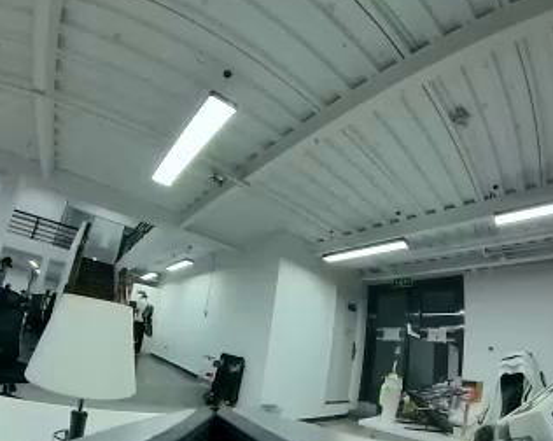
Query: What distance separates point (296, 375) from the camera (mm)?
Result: 3406 mm
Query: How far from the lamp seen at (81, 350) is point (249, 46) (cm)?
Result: 197.7 cm
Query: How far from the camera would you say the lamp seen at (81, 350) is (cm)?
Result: 32.8 cm
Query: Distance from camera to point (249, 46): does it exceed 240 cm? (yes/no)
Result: no
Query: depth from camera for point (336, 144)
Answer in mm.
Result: 2492 mm
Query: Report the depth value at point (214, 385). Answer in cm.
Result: 336.1 cm
